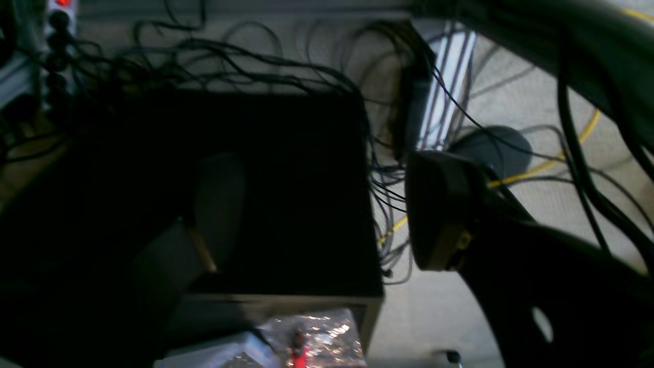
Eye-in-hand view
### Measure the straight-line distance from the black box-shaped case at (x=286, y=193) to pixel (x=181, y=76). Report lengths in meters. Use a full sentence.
distance from the black box-shaped case at (x=286, y=193) to pixel (x=181, y=76) is roughly 0.444 meters

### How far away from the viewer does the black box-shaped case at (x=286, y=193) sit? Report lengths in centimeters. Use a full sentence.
The z-distance from the camera to the black box-shaped case at (x=286, y=193) is 35.5 centimeters.

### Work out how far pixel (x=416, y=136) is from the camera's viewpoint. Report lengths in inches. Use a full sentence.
From the viewpoint of this photo, pixel (x=416, y=136) is 24.6 inches away.

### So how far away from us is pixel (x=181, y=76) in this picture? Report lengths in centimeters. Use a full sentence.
The estimated depth of pixel (x=181, y=76) from the camera is 60.3 centimeters.

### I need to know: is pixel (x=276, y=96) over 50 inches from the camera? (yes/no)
no

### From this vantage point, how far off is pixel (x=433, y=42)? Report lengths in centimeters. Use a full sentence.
Along the camera's viewing axis, pixel (x=433, y=42) is 52.0 centimeters out.

